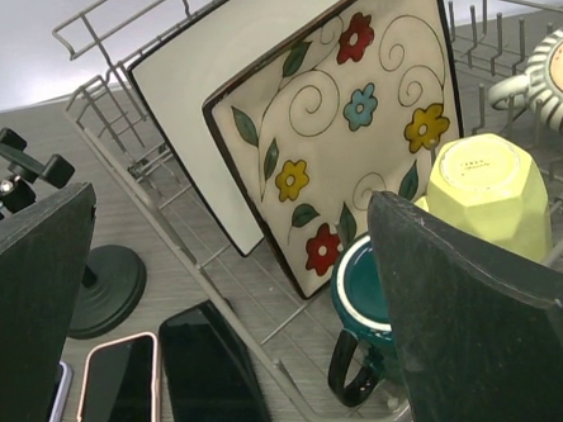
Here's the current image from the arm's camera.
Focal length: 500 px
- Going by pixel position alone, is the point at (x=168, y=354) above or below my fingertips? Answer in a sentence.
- In the picture, the point at (x=168, y=354) is below the fingertips.
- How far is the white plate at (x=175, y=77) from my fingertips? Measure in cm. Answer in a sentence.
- The Euclidean distance from the gripper fingertips to the white plate at (x=175, y=77) is 25.5 cm.
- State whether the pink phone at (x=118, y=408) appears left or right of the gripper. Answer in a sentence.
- Relative to my fingers, the pink phone at (x=118, y=408) is on my left.
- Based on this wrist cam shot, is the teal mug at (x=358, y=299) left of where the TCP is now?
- no
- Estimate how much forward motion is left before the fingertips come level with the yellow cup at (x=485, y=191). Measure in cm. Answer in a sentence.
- The axial distance from the jaws to the yellow cup at (x=485, y=191) is 9.2 cm.
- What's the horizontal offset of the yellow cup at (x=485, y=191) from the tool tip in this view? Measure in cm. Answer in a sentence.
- The TCP must translate sideways to align with the yellow cup at (x=485, y=191), by 15.7 cm to the right.
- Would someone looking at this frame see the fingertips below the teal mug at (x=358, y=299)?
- No.
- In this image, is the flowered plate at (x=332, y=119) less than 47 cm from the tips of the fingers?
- yes
